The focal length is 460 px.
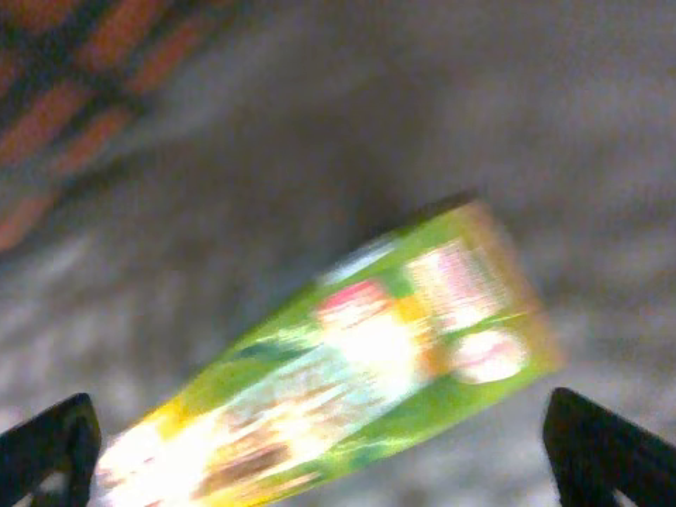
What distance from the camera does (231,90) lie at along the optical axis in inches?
6.46

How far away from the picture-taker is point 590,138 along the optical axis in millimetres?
164

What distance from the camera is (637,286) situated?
6.65 inches

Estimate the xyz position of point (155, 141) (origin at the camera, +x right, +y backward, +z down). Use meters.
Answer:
(-0.067, -0.167, -0.041)

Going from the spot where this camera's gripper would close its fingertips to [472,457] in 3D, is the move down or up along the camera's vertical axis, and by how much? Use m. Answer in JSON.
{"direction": "down", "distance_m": 0.045}

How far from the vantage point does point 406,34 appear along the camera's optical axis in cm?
16.1

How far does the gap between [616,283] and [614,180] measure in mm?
37

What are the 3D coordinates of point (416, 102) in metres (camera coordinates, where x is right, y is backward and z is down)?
(0.028, -0.164, -0.054)

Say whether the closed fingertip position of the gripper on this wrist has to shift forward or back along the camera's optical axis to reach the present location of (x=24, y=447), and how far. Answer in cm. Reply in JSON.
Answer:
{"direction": "back", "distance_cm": 2.3}

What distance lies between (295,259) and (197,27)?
0.09 metres

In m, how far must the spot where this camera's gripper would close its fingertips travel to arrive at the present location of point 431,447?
0.10

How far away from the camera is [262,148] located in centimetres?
16.6

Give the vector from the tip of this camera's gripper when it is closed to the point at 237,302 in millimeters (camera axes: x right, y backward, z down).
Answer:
(-35, -78, -15)

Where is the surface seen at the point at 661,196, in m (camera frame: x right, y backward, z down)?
(0.116, -0.165, -0.020)

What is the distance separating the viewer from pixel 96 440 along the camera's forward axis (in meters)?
0.09

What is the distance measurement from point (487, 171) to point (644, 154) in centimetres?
5.5

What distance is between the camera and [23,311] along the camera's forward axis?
0.18 meters

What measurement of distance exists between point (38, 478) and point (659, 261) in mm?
194

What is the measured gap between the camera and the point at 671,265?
16.8 centimetres

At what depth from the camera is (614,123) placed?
164 millimetres

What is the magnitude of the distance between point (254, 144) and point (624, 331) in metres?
0.15

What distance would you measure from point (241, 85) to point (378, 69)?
49 mm
